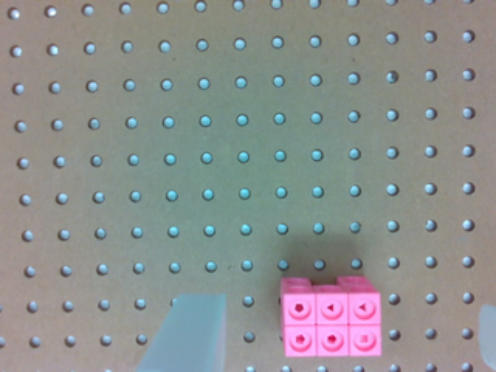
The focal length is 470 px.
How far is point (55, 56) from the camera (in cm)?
32.3
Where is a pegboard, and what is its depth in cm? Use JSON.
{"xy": [228, 148], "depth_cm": 32.5}
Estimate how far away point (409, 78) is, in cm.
31.9
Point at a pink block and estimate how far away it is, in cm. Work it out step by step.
Position in the image: (366, 340)
Edge pixels: (351, 341), (380, 341)
Size in the image = 380 - 351 = 29 px
Real size ≈ 1.8 cm
Distance = focal length · real size / size in the image = 470 · 1.8 / 29 = 29.2 cm
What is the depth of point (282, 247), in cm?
32.9
